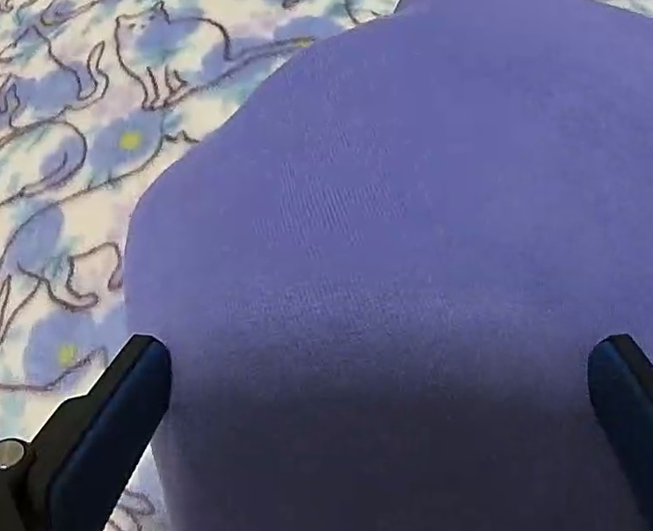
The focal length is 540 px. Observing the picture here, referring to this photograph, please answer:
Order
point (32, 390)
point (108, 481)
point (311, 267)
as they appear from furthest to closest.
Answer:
1. point (32, 390)
2. point (311, 267)
3. point (108, 481)

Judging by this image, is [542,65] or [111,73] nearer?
[542,65]

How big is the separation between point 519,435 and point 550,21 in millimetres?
116

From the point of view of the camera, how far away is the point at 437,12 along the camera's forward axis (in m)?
0.138

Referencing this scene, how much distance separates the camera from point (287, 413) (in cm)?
9.8

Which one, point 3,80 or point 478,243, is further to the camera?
point 3,80

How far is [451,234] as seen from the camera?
11.4cm

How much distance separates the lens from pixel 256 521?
0.096 metres

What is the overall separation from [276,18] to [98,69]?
11.9cm

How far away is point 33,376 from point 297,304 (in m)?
0.176

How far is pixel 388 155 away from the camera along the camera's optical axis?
0.394ft

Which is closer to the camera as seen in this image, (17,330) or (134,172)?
(17,330)

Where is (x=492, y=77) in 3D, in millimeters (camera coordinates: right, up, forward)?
(43, 48, 129)

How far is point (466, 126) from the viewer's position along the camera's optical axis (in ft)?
0.407

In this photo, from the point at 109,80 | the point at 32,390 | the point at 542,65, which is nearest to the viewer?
the point at 542,65

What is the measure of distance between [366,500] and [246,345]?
37 mm

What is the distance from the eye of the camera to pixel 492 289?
0.110 meters

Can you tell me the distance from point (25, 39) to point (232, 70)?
19.1cm

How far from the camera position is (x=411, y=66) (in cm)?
13.0

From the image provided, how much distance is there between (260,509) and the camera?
96mm

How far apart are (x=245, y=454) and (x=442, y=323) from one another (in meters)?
0.046

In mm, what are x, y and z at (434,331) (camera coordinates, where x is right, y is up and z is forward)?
(21, -13, 105)

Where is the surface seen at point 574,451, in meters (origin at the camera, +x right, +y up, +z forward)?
(0.048, -0.038, 0.096)
